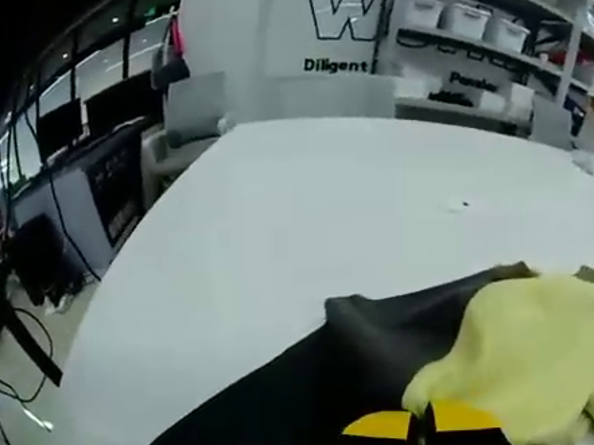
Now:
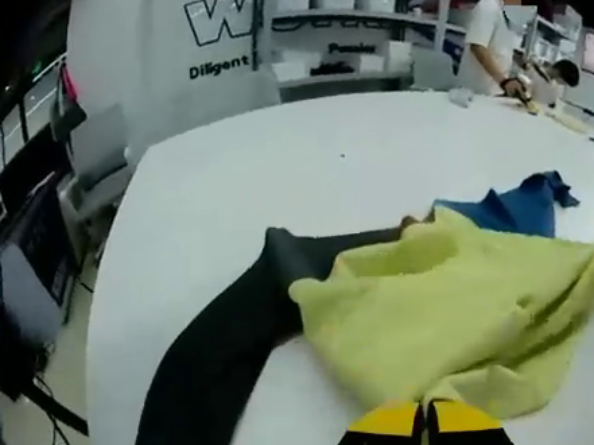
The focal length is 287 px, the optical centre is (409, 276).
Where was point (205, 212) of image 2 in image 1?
[265, 229]
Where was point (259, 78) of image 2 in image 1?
[375, 88]
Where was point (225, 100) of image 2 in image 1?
[334, 98]
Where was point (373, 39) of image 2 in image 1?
[497, 78]
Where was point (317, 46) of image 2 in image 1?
[439, 71]
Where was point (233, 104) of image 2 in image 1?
[342, 105]
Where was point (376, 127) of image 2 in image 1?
[503, 176]
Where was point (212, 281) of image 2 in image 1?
[237, 349]
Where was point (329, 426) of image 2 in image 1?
out of view
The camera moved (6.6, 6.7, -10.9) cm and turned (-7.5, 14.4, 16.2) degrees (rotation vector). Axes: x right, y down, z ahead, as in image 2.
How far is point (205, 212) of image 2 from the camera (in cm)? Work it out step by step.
Match in image 1: (265, 229)
Lens distortion: too large to triangulate
Depth ≈ 34.5 cm
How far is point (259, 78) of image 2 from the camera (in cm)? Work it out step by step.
Match in image 1: (375, 88)
Lens distortion: too large to triangulate
Depth ≈ 77.2 cm
